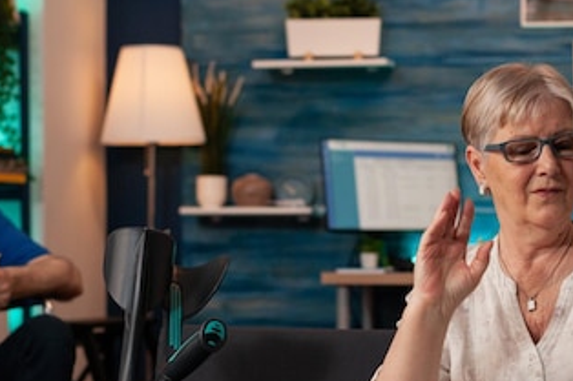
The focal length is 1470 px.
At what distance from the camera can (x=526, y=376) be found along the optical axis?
7.29 feet

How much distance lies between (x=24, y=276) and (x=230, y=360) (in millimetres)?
1055

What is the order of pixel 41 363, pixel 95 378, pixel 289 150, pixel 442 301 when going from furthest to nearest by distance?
pixel 289 150 > pixel 95 378 > pixel 41 363 > pixel 442 301

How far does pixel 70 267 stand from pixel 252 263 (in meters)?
2.08

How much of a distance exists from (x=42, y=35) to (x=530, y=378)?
3.30 metres

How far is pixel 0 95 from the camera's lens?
16.2ft

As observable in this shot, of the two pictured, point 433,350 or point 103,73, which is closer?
point 433,350

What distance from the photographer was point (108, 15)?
593 cm

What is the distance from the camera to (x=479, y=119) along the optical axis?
2322 mm

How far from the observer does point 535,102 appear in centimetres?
226

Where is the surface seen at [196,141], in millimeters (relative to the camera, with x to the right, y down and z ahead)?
(-334, -182, 5448)

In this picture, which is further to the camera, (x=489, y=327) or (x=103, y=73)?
(x=103, y=73)

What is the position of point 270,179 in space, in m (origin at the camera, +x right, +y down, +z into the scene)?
(-0.06, -0.04, 5.72)

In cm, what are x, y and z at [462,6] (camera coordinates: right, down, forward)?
(67, -70, 561)

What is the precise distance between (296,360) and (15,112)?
104 inches

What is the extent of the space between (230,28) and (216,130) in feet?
1.37

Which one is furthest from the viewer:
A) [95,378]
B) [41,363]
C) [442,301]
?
[95,378]

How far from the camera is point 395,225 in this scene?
5.26m

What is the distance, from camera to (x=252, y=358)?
2671mm

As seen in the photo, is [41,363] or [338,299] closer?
[41,363]

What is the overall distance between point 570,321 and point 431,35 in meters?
3.47

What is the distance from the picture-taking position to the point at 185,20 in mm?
5814

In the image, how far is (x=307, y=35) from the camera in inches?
218
